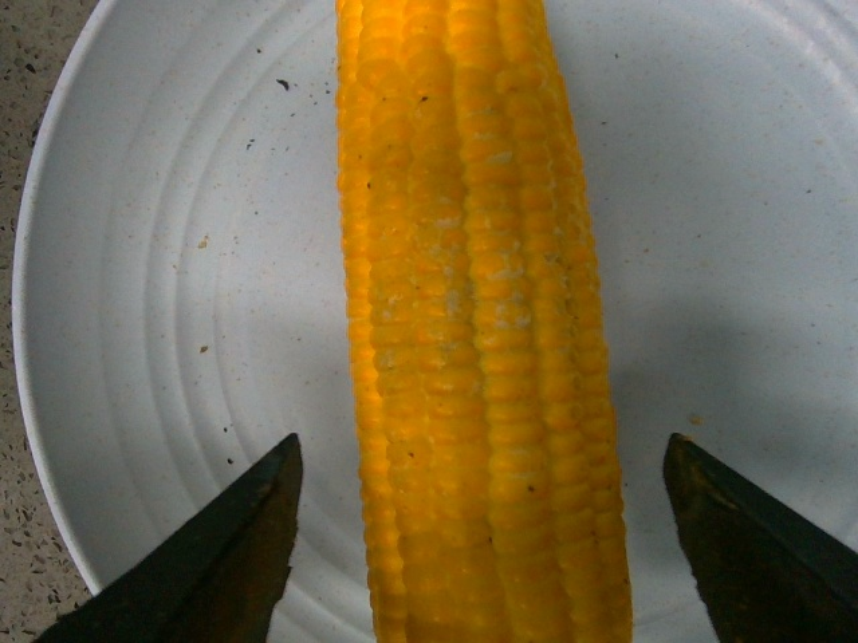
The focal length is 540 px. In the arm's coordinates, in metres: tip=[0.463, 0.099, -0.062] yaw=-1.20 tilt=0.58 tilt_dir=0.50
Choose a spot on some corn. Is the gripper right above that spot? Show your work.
Corn: at (476, 336)
Going straight down, the gripper lands at: (471, 447)
Error right in the image ≈ 0.000 m
Error up in the image ≈ 0.020 m
Image right, in the arm's axes = (cos(yaw), sin(yaw)) = (cos(-1.20), sin(-1.20)) = (0.362, -0.932)
Image up, in the arm's axes = (-sin(yaw), cos(yaw)) = (0.932, 0.362)
Move = error right × image right + error up × image up = 0.000 × (0.362, -0.932) + 0.020 × (0.932, 0.362) = (0.019, 0.007) m
Target = tip + move = (0.463, 0.099) + (0.019, 0.007) = (0.482, 0.106) m
Length of the move = √(0.019² + 0.007²) = 0.02025 m
Lined up (within 0.02 m)? 0.02025 ≥ 0.02, so no
